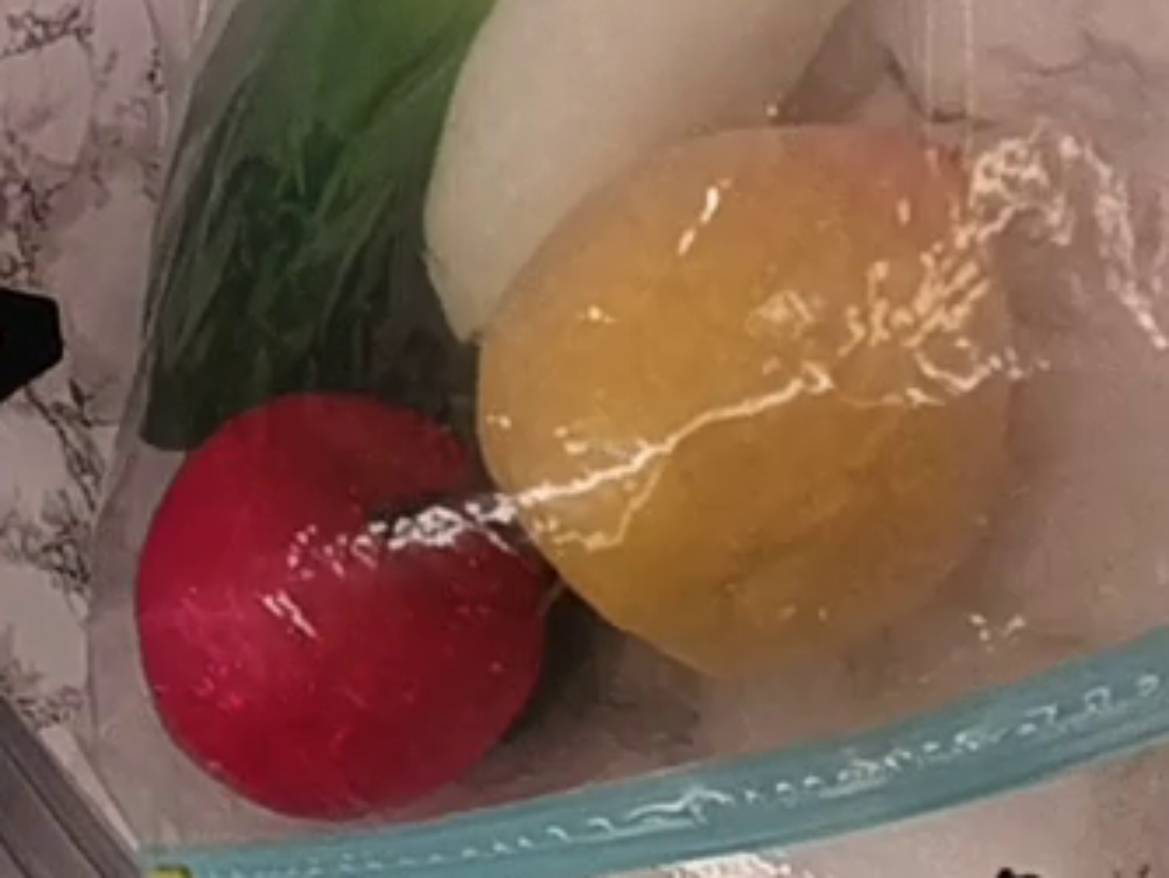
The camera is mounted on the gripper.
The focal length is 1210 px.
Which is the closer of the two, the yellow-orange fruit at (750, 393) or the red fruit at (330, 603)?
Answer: That would be the yellow-orange fruit.
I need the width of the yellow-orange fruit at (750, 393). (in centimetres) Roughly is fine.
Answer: Looks like 7 cm.
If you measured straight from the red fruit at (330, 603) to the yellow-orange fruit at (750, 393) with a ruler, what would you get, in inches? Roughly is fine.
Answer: They're about 3 in apart.
